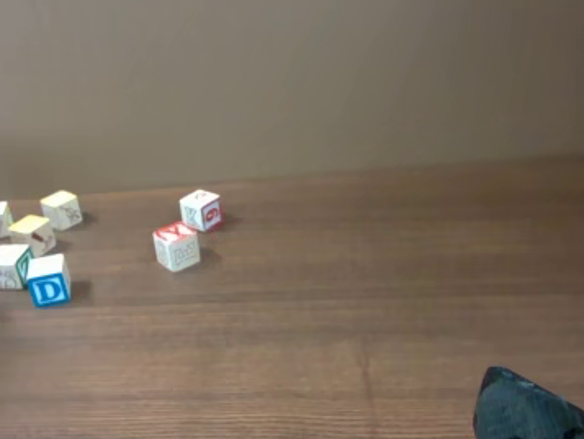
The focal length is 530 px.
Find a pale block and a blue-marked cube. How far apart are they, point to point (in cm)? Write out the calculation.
Pale block: at (177, 244), depth: about 46.5 cm
Blue-marked cube: at (49, 272), depth: about 43.7 cm
Offset in the image plane: about 10.5 cm
Depth offset = 46.5 - 43.7 = 2.8 cm
Straight-line distance = sqrt(offset in the image plane^2 + depth offset^2) = sqrt(10.5^2 + 2.8^2) = 10.9 cm
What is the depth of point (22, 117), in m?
0.615
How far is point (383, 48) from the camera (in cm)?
56.3
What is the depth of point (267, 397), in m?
0.330
